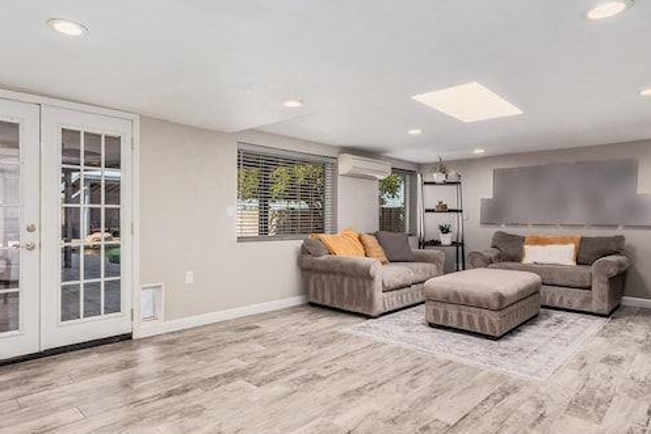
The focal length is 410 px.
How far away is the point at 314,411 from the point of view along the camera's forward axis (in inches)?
90.1

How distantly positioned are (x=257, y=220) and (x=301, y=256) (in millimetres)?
725

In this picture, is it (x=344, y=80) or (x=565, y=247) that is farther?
(x=565, y=247)

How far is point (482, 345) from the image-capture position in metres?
3.59

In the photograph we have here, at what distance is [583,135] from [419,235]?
9.56 ft

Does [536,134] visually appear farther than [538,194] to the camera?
No

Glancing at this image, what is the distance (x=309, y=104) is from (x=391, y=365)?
7.10 feet

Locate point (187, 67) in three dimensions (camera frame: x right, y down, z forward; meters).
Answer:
(-0.90, -0.96, 2.58)

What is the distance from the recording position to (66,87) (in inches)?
114

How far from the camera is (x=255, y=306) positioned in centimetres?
459

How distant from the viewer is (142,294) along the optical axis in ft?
12.6

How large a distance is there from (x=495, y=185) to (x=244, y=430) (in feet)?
18.5

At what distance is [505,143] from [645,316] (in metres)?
2.50

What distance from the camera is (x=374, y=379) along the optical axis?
2.77m

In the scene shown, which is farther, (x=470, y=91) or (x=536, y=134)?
(x=536, y=134)

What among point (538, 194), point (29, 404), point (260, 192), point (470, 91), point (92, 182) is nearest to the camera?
point (29, 404)

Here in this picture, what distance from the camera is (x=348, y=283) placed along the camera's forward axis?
15.2 ft

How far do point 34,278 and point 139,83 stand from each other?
1707 millimetres

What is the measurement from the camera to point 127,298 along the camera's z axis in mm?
3536

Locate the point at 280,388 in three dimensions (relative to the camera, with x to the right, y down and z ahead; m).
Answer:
(-0.30, 1.10, 2.57)

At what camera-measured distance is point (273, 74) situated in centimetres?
273

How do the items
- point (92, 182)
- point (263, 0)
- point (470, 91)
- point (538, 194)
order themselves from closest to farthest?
point (263, 0) → point (92, 182) → point (470, 91) → point (538, 194)

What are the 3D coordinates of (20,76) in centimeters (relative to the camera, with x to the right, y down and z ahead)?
(-211, -97, 267)
